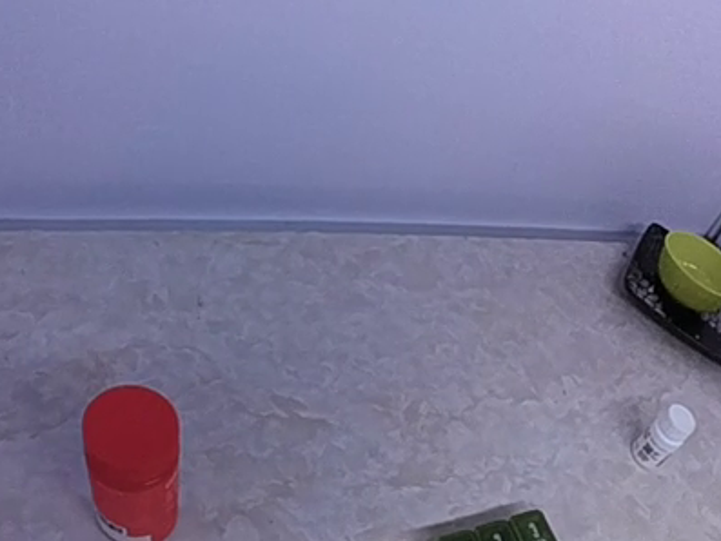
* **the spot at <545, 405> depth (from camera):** 21in.
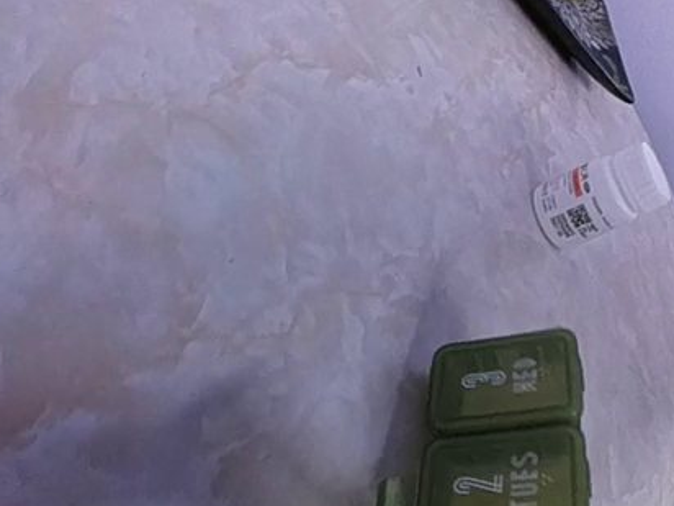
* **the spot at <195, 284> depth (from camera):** 5in.
